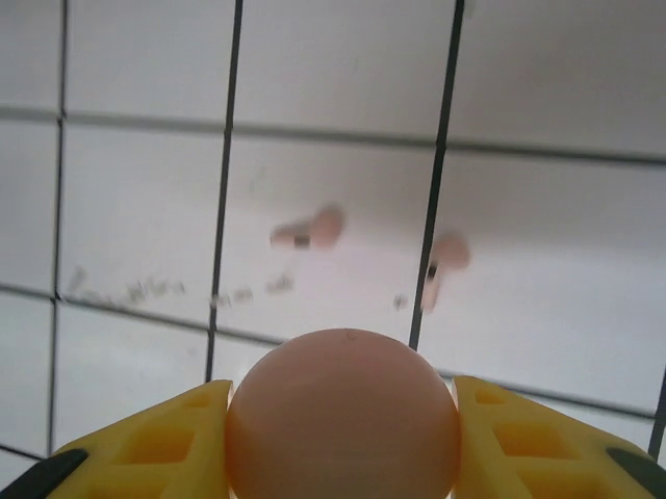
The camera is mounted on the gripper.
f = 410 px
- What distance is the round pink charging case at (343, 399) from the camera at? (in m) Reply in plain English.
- From the lens, the round pink charging case at (343, 399) is about 0.071 m away.
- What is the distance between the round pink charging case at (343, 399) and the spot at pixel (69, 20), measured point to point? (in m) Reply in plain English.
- The distance of the round pink charging case at (343, 399) from the spot at pixel (69, 20) is about 0.249 m.
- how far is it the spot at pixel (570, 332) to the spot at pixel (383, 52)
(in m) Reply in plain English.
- A string stretched from the spot at pixel (570, 332) to the spot at pixel (383, 52) would measure 0.142 m.
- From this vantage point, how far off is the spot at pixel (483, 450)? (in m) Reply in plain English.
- The camera's distance to the spot at pixel (483, 450) comes out to 0.061 m.
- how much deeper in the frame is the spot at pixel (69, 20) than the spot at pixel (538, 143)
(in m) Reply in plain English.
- Along the optical axis, the spot at pixel (69, 20) lies beyond the spot at pixel (538, 143) by 0.048 m.
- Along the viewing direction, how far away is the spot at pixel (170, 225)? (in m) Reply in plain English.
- The spot at pixel (170, 225) appears at a camera distance of 0.209 m.
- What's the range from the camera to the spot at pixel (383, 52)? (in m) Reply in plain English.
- The spot at pixel (383, 52) sits 0.177 m from the camera.
